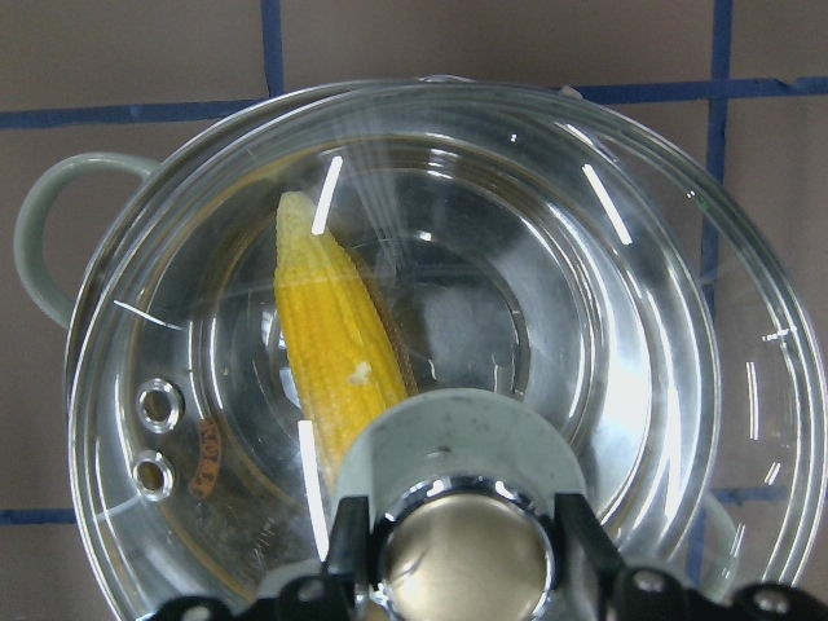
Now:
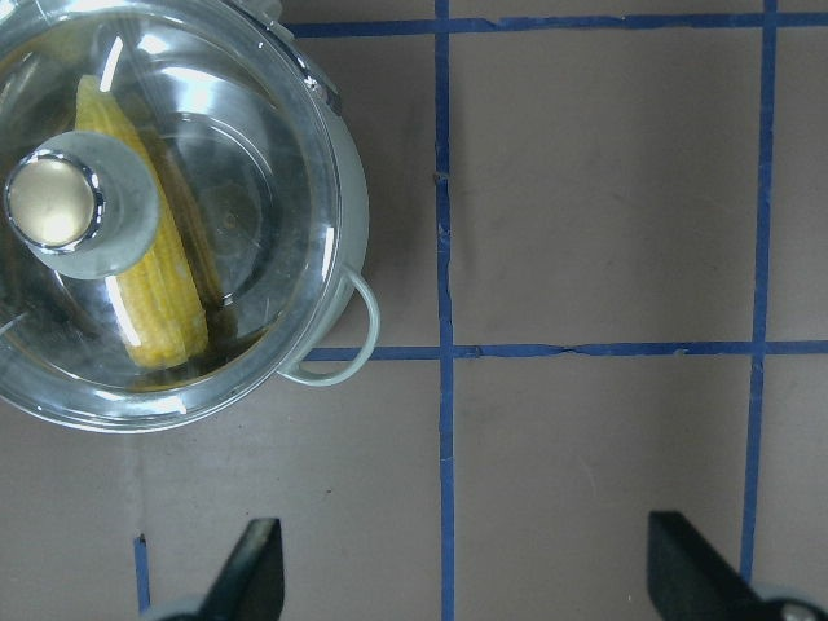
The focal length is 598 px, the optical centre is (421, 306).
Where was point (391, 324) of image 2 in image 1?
hidden
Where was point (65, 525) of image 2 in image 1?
out of view
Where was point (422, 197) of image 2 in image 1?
hidden
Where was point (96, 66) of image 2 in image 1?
[310, 185]
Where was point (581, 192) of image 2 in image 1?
out of view
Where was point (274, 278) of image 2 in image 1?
hidden
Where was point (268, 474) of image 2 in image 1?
out of view
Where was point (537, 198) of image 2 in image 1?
out of view
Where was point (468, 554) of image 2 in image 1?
out of view
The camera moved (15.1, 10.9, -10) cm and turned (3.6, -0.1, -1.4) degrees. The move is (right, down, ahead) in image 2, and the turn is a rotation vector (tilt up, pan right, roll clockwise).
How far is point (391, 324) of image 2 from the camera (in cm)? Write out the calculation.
In image 1: hidden, so can't triangulate
Depth ≈ 45.6 cm
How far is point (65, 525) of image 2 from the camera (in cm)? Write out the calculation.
In image 1: out of view, so can't triangulate
Depth ≈ 47.8 cm
